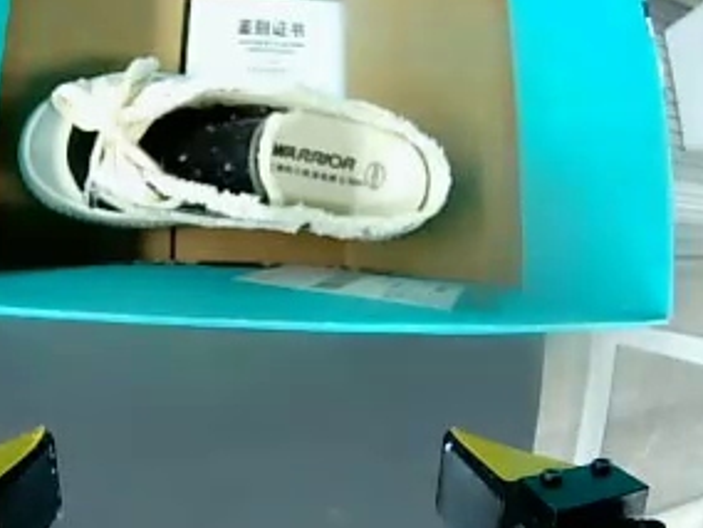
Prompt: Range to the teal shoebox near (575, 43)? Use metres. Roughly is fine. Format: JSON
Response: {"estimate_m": 0.30}

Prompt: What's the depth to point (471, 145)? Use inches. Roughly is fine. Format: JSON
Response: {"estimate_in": 14}

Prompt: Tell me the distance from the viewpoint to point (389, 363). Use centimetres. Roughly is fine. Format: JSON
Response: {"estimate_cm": 36}

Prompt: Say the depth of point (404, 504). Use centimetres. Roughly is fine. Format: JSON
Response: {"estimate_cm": 37}

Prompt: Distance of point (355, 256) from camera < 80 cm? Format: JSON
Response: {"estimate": true}

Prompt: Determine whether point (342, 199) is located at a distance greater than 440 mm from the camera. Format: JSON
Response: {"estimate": false}

